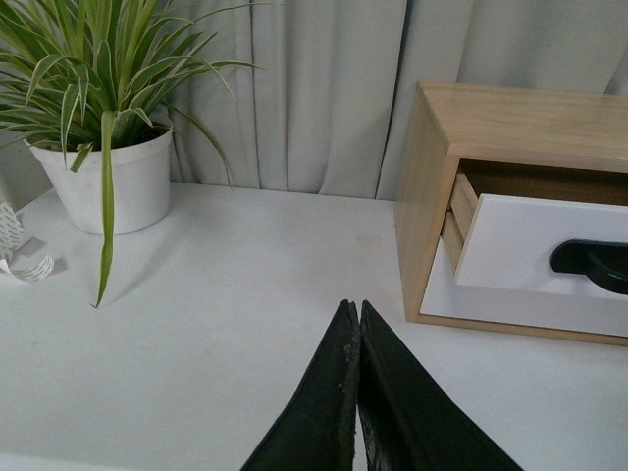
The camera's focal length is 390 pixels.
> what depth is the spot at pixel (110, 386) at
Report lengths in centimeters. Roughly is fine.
approx. 38 centimeters
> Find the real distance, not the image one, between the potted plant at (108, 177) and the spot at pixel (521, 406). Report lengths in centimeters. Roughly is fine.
approx. 49 centimeters
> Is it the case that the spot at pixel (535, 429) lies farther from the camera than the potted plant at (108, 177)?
no
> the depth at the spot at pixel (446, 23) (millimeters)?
approx. 529 millimeters
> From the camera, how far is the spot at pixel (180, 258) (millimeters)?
approx. 551 millimeters
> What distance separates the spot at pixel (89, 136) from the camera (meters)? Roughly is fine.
approx. 0.50 meters
